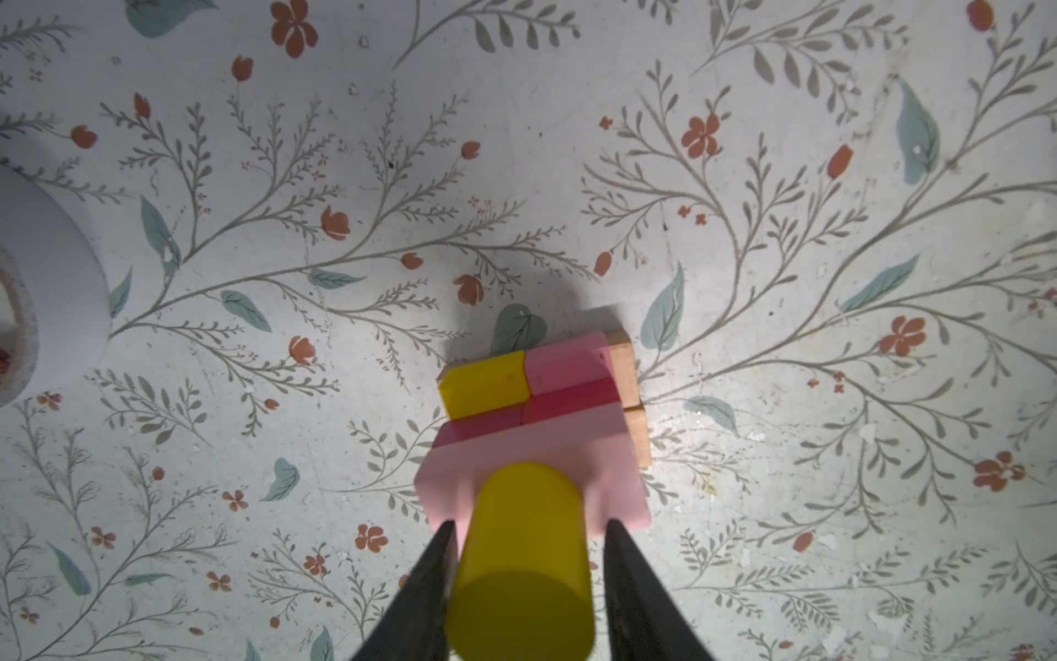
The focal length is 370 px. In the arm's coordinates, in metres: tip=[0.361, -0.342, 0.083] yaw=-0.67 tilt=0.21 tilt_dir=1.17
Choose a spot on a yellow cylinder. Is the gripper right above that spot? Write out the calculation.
Yellow cylinder: at (524, 549)
Going straight down, the gripper lands at: (526, 546)
Offset right in the image ≈ 0.001 m
Offset up in the image ≈ 0.017 m
Image right, in the arm's axes = (cos(yaw), sin(yaw)) = (cos(-0.67), sin(-0.67)) = (0.784, -0.621)
Image up, in the arm's axes = (-sin(yaw), cos(yaw)) = (0.621, 0.784)
Move = offset right * image right + offset up * image up = 0.001 * (0.784, -0.621) + 0.017 * (0.621, 0.784) = (0.011, 0.013) m
New position = tip + move = (0.361, -0.342) + (0.011, 0.013) = (0.372, -0.329) m
Length of the move = sqrt(0.011^2 + 0.013^2) = 0.017 m
Lined up (within 0.02 m)? 0.017 < 0.02, so yes
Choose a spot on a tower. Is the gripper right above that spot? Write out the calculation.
Tower: at (562, 370)
Going straight down, the gripper lands at: (526, 546)
Offset right in the image ≈ 0.010 m
Offset up in the image ≈ 0.031 m
Image right, in the arm's axes = (cos(yaw), sin(yaw)) = (cos(-0.67), sin(-0.67)) = (0.784, -0.621)
Image up, in the arm's axes = (-sin(yaw), cos(yaw)) = (0.621, 0.784)
Move = offset right * image right + offset up * image up = 0.010 * (0.784, -0.621) + 0.031 * (0.621, 0.784) = (0.027, 0.018) m
New position = tip + move = (0.361, -0.342) + (0.027, 0.018) = (0.388, -0.324) m
Length of the move = sqrt(0.027^2 + 0.018^2) = 0.032 m
Lined up (within 0.02 m)? 0.032 >= 0.02, so no
